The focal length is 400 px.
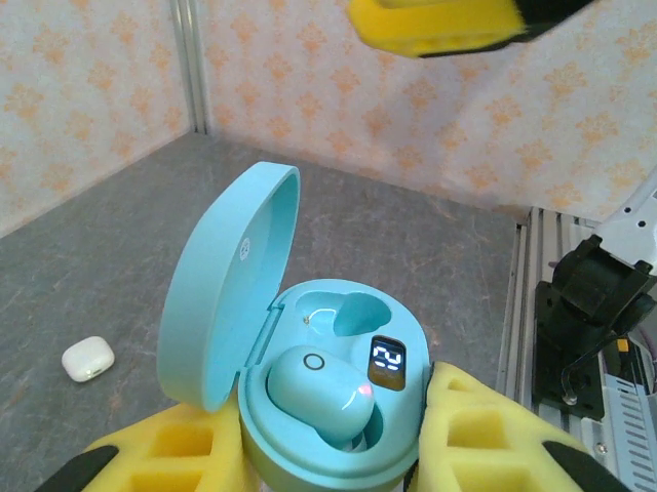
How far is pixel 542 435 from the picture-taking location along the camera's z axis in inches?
2.42

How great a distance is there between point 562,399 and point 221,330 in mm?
470

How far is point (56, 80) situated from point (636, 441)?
0.886 meters

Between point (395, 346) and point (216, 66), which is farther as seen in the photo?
point (216, 66)

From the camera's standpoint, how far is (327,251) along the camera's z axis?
2.003 ft

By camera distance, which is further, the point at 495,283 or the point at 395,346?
the point at 495,283

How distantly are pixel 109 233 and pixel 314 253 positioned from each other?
0.316 meters

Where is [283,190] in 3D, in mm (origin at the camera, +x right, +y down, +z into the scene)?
(-9, -13, 95)

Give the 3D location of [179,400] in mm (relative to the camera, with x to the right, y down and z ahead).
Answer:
(-23, 24, 64)

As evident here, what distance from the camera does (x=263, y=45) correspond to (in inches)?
30.57

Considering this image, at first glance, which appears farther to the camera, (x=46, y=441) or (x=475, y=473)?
(x=46, y=441)

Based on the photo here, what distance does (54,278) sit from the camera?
1.756 feet

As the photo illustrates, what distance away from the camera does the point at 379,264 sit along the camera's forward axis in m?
0.594

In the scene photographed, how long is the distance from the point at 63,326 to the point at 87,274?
3.56 inches

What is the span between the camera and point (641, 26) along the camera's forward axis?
0.540 meters

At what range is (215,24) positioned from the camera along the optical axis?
31.09 inches

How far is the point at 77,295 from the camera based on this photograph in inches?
20.27
